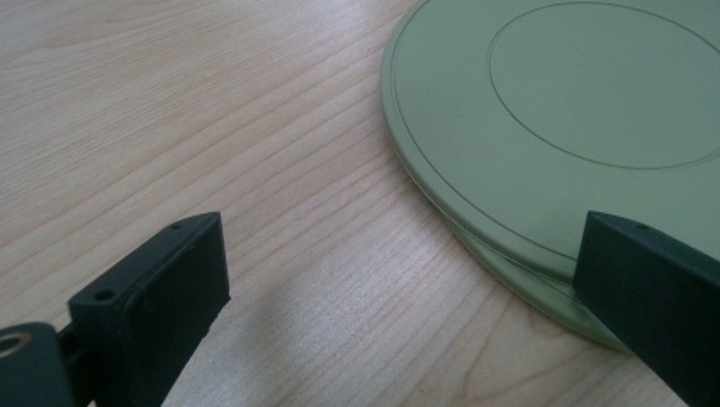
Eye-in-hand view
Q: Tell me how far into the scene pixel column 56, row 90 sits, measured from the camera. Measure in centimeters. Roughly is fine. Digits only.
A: 17
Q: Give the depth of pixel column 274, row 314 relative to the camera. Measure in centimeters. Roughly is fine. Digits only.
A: 11
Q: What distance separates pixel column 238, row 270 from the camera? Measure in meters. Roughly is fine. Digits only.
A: 0.12
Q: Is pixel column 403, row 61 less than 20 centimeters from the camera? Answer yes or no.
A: yes
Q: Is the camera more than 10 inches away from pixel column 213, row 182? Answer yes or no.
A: no
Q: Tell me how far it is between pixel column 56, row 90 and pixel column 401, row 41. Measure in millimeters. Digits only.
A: 157
